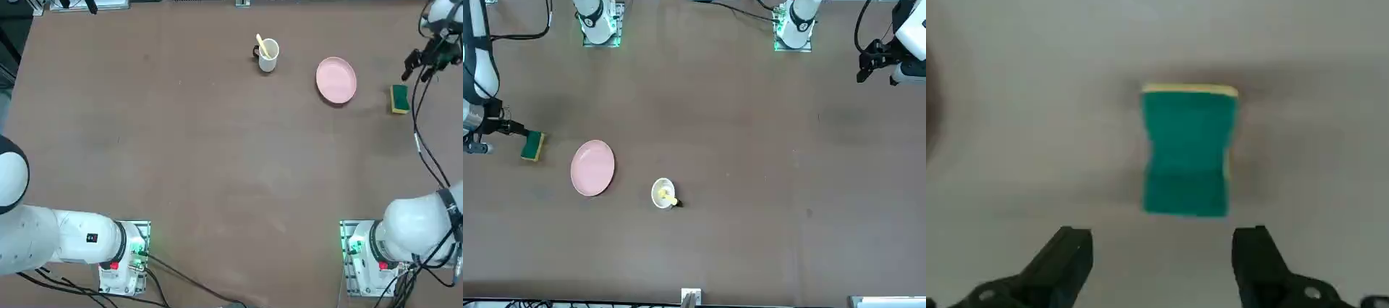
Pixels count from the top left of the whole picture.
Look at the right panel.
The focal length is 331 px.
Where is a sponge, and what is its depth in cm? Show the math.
Pixel: (1189, 151)
Opposite edges: (1189, 84), (1189, 215)
Size in the image = 215 - 84 = 131 px
True size ≈ 10.2 cm
Depth = focal length × true size / size in the image = 331 × 10.2 / 131 = 25.8 cm
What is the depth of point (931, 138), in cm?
28.2
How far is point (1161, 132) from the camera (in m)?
0.248
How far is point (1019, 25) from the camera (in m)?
0.252
